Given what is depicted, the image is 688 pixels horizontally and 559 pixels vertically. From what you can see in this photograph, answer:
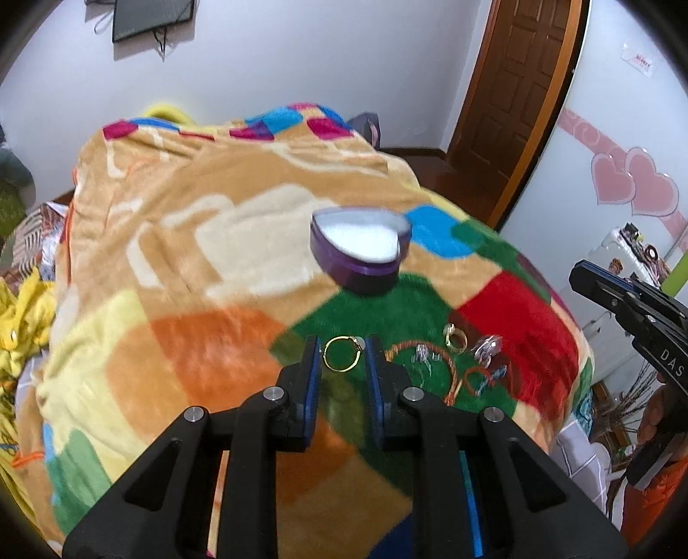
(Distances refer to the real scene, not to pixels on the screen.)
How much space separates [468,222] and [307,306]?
0.905 feet

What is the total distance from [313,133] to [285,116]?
0.106 m

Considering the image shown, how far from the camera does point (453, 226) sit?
1.074ft

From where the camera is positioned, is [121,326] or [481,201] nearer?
[121,326]

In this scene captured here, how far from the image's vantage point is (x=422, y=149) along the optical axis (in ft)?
6.434

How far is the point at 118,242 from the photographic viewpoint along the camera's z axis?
227 millimetres

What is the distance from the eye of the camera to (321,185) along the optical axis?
1.123ft

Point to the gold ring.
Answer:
(340, 353)

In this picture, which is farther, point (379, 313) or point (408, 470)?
point (379, 313)

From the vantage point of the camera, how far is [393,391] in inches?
3.22

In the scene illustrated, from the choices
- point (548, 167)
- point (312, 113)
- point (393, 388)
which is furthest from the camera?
point (548, 167)

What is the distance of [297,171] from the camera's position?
1.120ft

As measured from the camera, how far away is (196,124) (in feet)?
3.430

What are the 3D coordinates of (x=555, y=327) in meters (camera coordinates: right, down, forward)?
(0.240, 0.057, 0.225)

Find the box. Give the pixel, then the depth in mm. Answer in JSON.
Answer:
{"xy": [360, 252], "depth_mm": 222}

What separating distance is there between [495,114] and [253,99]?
162.1cm

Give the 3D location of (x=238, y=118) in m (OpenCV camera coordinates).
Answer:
(-0.569, -0.852, 1.148)

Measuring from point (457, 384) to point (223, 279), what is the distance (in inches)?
8.35

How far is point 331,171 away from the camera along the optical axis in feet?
1.214
